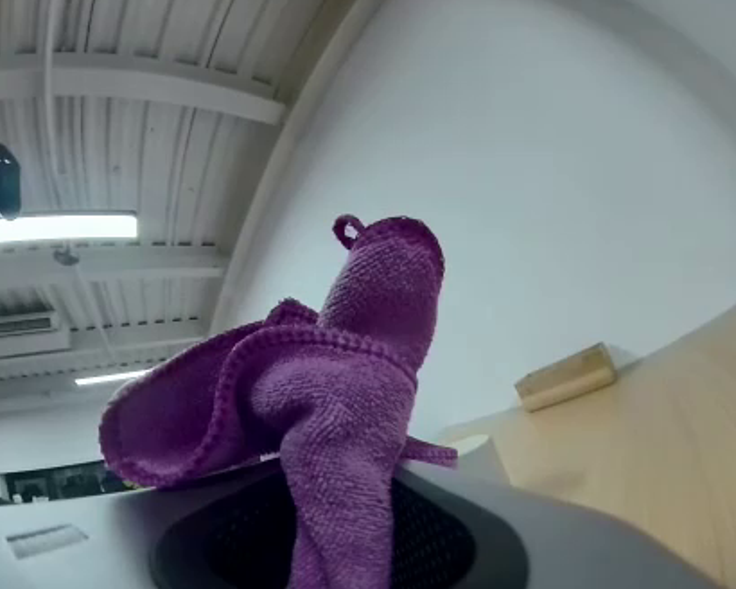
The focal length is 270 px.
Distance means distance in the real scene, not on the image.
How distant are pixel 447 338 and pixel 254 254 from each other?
1.755 metres

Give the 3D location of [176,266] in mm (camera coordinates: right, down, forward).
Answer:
(-1721, -286, 2144)

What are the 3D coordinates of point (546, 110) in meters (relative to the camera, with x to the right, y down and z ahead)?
(0.493, -0.515, 0.617)

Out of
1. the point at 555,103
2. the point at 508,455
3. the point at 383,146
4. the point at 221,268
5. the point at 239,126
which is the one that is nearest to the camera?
the point at 508,455

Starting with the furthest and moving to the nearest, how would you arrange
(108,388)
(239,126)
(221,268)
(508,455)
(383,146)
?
1. (108,388)
2. (221,268)
3. (239,126)
4. (383,146)
5. (508,455)

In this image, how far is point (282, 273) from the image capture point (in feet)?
5.697

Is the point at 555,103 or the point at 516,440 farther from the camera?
the point at 555,103

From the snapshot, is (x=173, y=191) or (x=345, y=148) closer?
(x=345, y=148)

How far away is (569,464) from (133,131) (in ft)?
7.740

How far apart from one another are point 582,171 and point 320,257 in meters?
1.158

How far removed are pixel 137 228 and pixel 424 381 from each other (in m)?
1.799

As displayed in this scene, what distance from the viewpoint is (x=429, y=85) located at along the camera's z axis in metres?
0.877

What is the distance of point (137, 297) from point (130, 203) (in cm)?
135.0

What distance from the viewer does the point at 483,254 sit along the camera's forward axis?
31.05 inches

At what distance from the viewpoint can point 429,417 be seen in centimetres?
93.0

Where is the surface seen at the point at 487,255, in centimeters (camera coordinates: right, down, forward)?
(35.4, -11.8, 78.2)

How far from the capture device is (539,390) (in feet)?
1.811

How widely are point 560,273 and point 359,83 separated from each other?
1.185m

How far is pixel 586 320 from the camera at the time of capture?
0.583m

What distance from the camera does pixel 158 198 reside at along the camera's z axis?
1748 millimetres

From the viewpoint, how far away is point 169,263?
2.116 metres

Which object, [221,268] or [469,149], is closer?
[469,149]

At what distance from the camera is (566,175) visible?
0.606 metres
